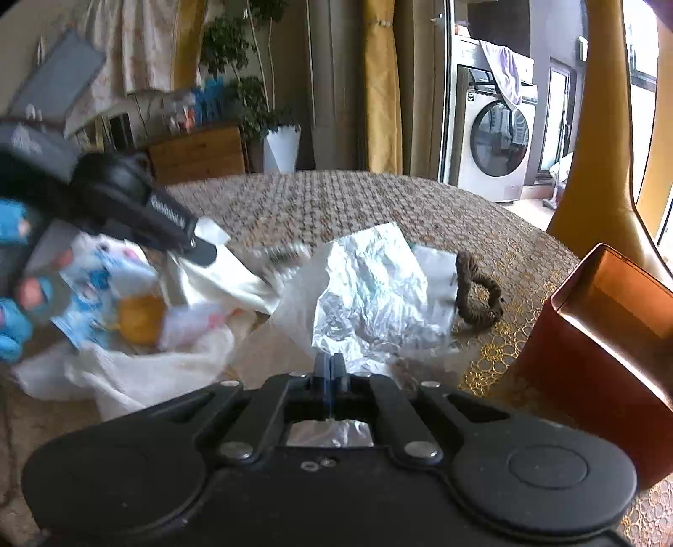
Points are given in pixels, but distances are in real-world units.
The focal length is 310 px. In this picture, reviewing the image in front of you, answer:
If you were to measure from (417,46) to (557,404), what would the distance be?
1.521 metres

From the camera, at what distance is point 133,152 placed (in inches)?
53.35

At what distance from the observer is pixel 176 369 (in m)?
0.183

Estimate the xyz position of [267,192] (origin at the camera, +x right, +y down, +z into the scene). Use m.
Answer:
(-0.111, -0.166, 0.526)

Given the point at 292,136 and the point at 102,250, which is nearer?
the point at 102,250

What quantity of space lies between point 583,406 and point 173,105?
2.040 meters

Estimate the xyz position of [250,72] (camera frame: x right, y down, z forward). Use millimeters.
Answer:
(-442, -1180, 1391)

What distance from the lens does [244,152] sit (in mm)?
1553

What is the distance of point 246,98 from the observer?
1446mm

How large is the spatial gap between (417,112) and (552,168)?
1.340m

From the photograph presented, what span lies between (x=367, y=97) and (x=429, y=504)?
1554 mm

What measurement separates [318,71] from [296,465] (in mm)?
1736

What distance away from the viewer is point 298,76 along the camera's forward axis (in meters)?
1.461

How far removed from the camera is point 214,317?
0.226 meters

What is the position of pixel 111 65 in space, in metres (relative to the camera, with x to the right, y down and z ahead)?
(-1.251, -1.260, 1.102)

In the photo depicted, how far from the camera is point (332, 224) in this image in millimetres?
420

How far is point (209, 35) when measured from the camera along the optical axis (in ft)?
3.698

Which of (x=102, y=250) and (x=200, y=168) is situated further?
(x=200, y=168)

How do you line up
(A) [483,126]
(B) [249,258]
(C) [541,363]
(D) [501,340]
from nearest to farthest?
1. (C) [541,363]
2. (D) [501,340]
3. (B) [249,258]
4. (A) [483,126]

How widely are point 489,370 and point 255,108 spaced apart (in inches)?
67.77

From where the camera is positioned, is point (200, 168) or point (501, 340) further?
point (200, 168)

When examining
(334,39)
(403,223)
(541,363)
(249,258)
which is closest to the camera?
(541,363)

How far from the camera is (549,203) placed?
5.846 feet
